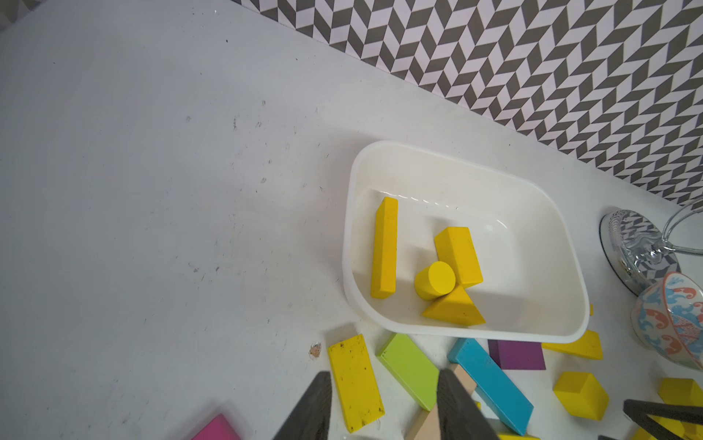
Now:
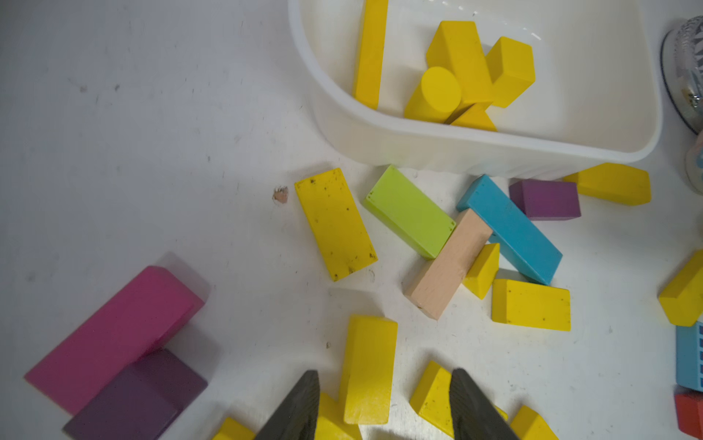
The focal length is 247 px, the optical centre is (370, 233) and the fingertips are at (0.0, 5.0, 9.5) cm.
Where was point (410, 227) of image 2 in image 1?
[411, 383]
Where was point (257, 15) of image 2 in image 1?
[314, 215]
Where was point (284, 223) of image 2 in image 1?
[315, 374]
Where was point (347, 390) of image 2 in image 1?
out of view
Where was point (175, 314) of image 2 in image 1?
out of view
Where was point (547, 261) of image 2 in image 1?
[521, 413]
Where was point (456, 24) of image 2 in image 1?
[456, 229]
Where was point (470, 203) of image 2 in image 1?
[458, 358]
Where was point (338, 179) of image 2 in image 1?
[360, 343]
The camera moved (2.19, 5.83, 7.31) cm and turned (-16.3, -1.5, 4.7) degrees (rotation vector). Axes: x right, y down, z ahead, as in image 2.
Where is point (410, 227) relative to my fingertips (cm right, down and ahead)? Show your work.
In image 1: (411, 383)
Lens distortion: small, but non-square pixels can throw off triangulation
Estimated depth: about 17.2 cm
Right of the camera = (x - centre x) * depth / focal length = (410 - 370) * 17.2 / 247 = 2.8 cm
Down from the camera = (y - centre y) * depth / focal length = (227 - 233) * 17.2 / 247 = -0.4 cm
Offset = (right, down, depth) - fingertips = (2.8, -0.4, 17.2) - (0.0, 5.0, 9.5) = (2.8, -5.4, 7.7) cm
Would closing now pinch that exact spot? no
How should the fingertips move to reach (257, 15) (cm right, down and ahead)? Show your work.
In image 1: (314, 215)
Lens distortion: small, but non-square pixels can throw off triangulation
Estimated depth: about 17.3 cm
Right of the camera: about -8.0 cm
Down from the camera: about -14.4 cm
Offset = (right, down, depth) - fingertips = (-8.0, -14.4, 17.3) - (0.0, 5.0, 9.5) = (-8.0, -19.4, 7.8) cm
Would closing now pinch that exact spot? no
